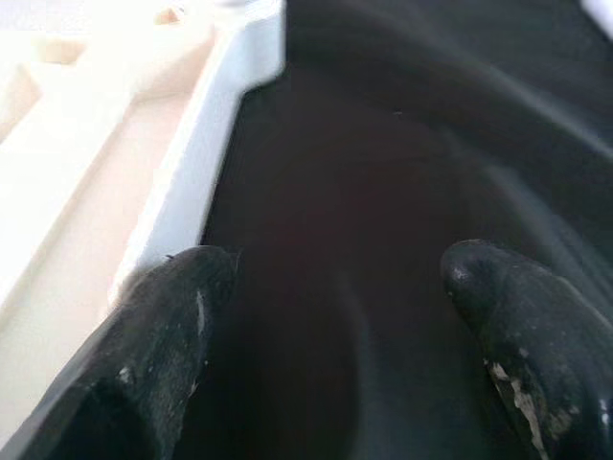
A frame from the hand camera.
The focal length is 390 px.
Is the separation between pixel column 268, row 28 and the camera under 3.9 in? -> no
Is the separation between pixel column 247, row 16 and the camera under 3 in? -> no
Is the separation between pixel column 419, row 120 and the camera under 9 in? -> yes
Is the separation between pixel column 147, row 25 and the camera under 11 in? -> yes
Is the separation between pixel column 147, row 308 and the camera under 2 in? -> no
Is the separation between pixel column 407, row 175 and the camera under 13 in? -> yes
